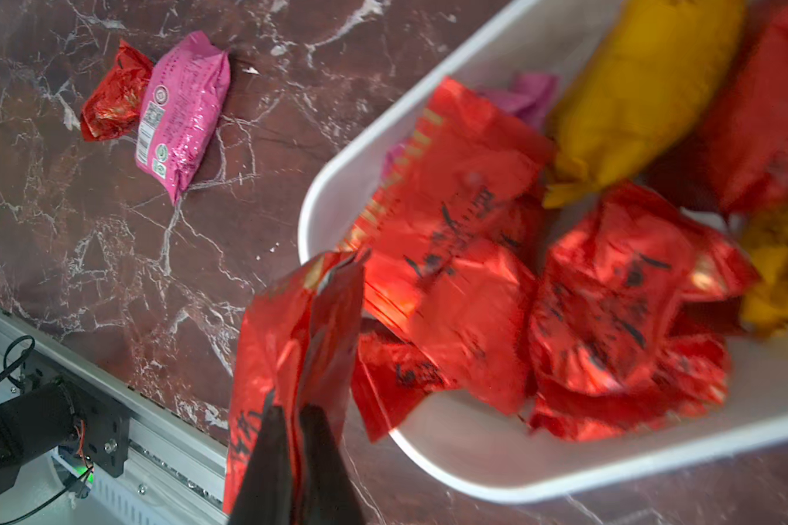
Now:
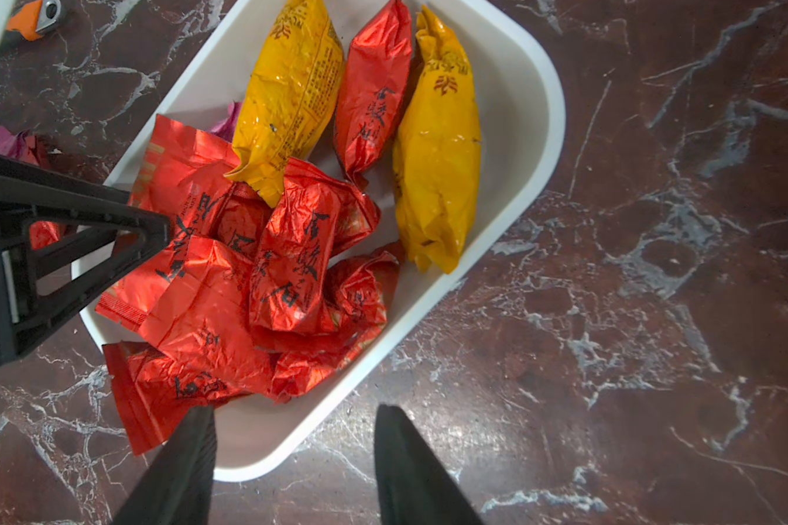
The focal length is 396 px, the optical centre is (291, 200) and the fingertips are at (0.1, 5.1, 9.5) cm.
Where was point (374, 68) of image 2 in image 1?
out of view
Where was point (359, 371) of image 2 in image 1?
[664, 460]
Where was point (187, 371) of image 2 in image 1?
[409, 360]
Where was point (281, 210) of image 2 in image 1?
[581, 234]
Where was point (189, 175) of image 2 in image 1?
[470, 161]
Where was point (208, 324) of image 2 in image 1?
[480, 339]
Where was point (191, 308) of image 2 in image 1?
[461, 315]
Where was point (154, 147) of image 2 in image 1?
[431, 116]
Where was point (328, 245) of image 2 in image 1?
[667, 307]
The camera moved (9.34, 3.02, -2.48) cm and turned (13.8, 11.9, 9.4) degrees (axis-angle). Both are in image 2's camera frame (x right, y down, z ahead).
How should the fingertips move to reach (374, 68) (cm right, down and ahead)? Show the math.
Same point in image 1: out of view, so can't triangulate
Depth by eye ≈ 19.3 cm
Right of the camera ≈ 4.0 cm
Down from the camera ≈ -6.0 cm
Offset = (right, down, depth) - fingertips = (4.0, -6.0, 19.3) - (0.1, 5.1, 9.5) = (3.9, -11.1, 9.8) cm
Would closing now pinch that exact spot? no
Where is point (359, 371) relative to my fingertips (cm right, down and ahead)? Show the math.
Same point in image 1: (664, 460)
Lens distortion: small
Corrected for the turn = (664, 460) rotated by (-13.8, -11.9, -9.4) degrees = (621, 494)
Shift in x = 621 - 359 = 262 px
Pixels from centre = 621 - 291 = 330 px
Depth = (focal length * move right - pixels from centre * move ahead) / shift = (396 * 9.34 - 330 * (-2.48)) / 262 = (3698.64 - (-818.4)) / 262 = 4517.04 / 262 = 17.2 cm
Right of the camera ≈ 3.0 cm
Down from the camera ≈ 7.0 cm
Offset = (right, down, depth) - fingertips = (3.0, 7.0, 17.2) - (0.1, 5.1, 9.5) = (2.9, 1.9, 7.7) cm
Would closing now pinch that exact spot? no
